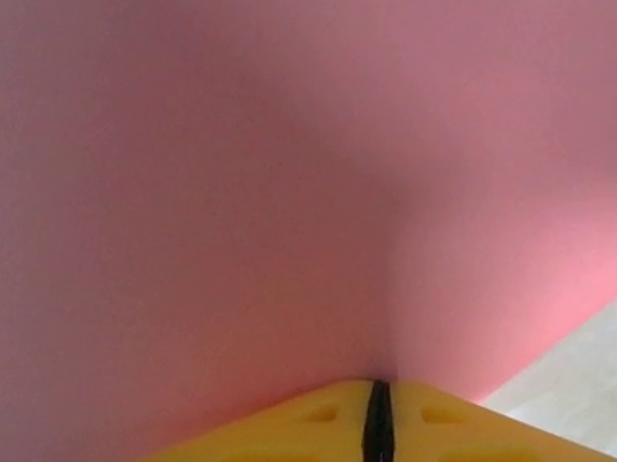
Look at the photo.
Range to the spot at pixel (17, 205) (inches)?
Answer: That's 2.8 inches.
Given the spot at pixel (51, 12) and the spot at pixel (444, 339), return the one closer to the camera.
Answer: The spot at pixel (51, 12), I think.
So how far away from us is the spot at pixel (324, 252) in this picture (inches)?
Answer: Its depth is about 3.2 inches.
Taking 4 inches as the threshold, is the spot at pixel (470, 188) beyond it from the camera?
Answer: No.
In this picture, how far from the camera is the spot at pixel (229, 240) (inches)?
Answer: Roughly 3.1 inches.
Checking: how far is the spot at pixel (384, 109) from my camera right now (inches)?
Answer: Close to 2.9 inches.
